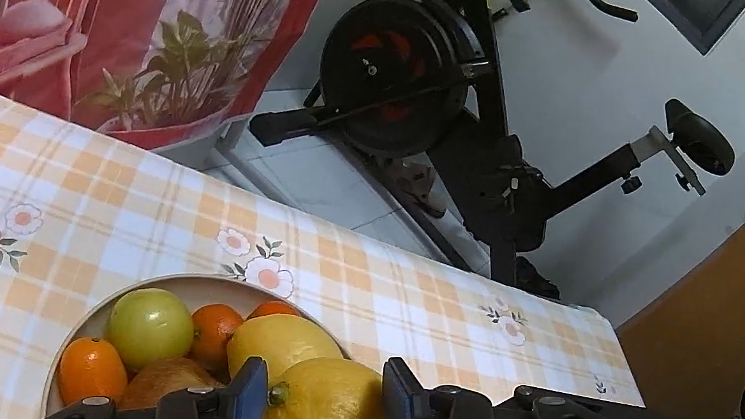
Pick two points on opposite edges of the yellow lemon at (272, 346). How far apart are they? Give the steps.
True size ≈ 5.0 cm
Edge pixels: (227, 363), (321, 328)
Apparent size = √((321 - 227)² + (363 - 328)²) = 100 px
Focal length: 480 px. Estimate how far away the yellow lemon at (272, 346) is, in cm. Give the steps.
Depth = focal length · true size / apparent size = 480 · 5.0 / 100 = 24.0 cm
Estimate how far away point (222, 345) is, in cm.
24.7
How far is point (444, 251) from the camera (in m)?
1.397
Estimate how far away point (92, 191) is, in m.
0.317
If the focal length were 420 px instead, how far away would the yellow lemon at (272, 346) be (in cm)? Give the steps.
Depth = focal length · true size / apparent size = 420 · 5.0 / 100 = 21.0 cm
